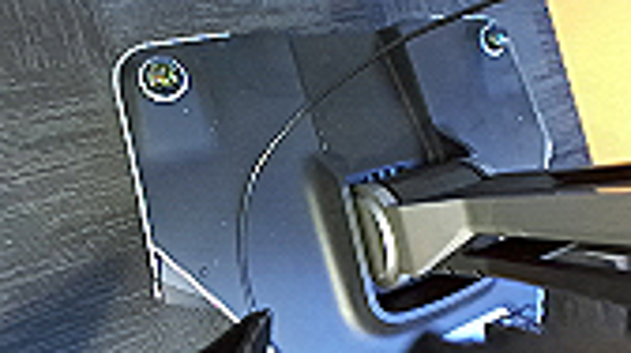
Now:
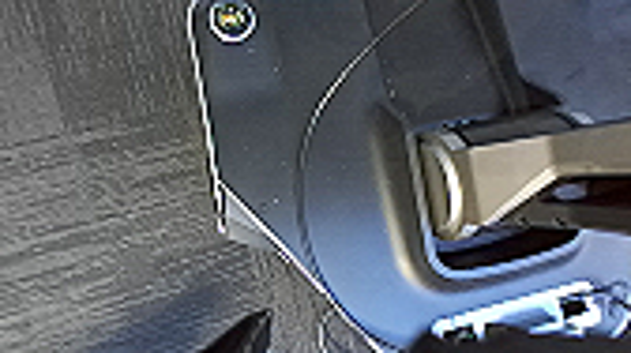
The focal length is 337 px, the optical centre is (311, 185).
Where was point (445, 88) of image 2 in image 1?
[372, 139]
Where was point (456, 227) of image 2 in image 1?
[393, 275]
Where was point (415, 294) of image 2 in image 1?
[359, 342]
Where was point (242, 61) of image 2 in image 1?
[175, 121]
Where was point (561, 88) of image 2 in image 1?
[470, 140]
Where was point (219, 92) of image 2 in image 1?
[152, 152]
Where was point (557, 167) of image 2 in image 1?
[473, 227]
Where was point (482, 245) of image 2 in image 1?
[414, 283]
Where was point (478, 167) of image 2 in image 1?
[408, 223]
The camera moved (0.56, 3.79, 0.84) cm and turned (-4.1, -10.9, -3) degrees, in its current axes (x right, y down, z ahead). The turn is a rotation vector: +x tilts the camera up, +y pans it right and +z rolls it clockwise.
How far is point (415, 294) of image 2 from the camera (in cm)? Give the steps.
Match in image 1: (359, 342)
Lens distortion: small
Corrected for the turn = (359, 342) rotated by (4.1, 10.9, 3) degrees = (416, 324)
Disparity in y = 324 - 294 = 30 px
Pixels from centre = 324 - 185 = 139 px
Depth = (focal length * move down - pixels from centre * move ahead) / disparity = (337 * 3.79 - 139 * 0.84) / 30 = (1277.23 - 116.76) / 30 = 1160.47 / 30 = 38.7 cm
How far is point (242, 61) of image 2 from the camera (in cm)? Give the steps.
Match in image 1: (175, 121)
Lens distortion: small
Corrected for the turn = (175, 121) rotated by (4.1, 10.9, 3) degrees = (247, 95)
Disparity in y = 95 - 61 = 34 px
Pixels from centre = 95 - 185 = -90 px
Depth = (focal length * move down - pixels from centre * move ahead) / disparity = (337 * 3.79 - (-90) * 0.84) / 34 = (1277.23 - (-75.6)) / 34 = 1352.83 / 34 = 39.8 cm
